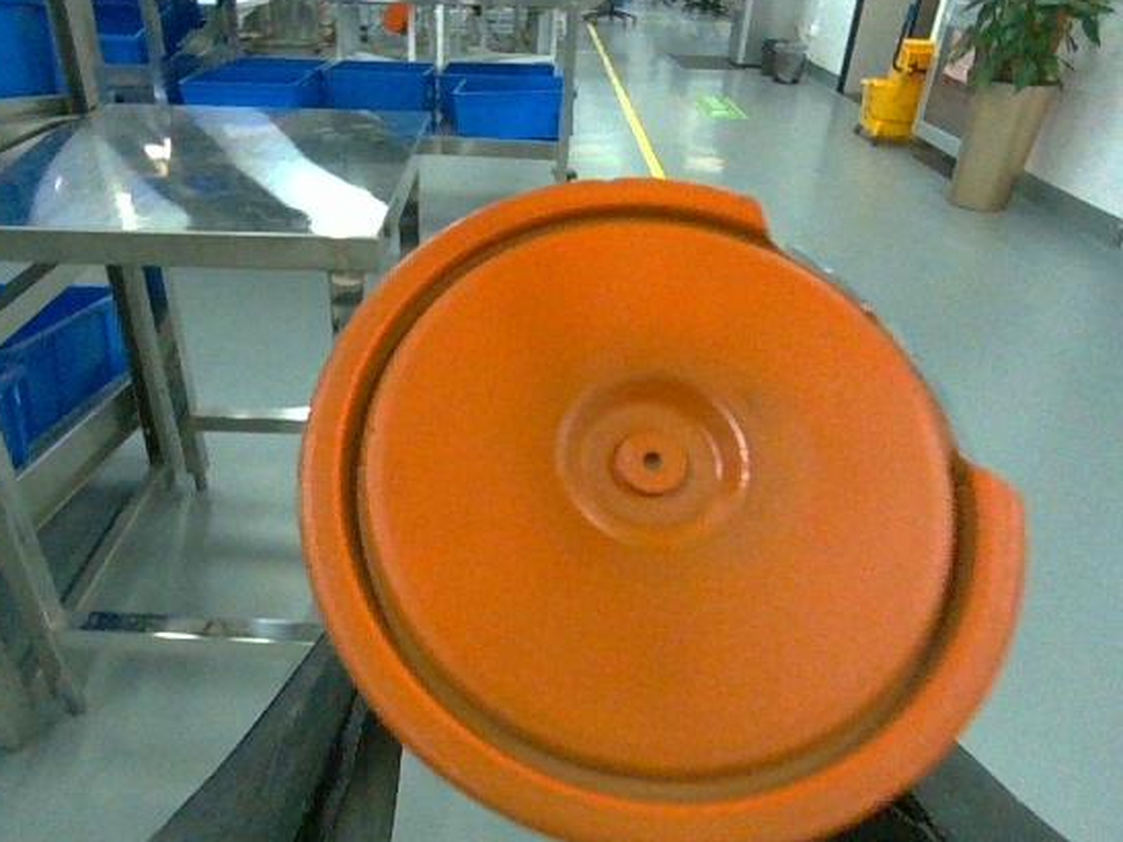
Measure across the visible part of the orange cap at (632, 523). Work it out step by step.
True span ≈ 5.6 cm
Endpoints: (388, 279), (900, 791)
Span in the image = sqrt((900 - 388)^2 + (791 - 279)^2) = 724 px
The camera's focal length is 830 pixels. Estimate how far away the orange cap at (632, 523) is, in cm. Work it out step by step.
Depth = focal length * true span / span in the image = 830 * 5.6 / 724 = 6.4 cm
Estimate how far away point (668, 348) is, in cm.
6.7
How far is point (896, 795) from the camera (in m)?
0.063
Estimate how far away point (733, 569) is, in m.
0.067
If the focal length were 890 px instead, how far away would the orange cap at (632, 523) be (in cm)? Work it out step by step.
Depth = focal length * true span / span in the image = 890 * 5.6 / 724 = 6.9 cm
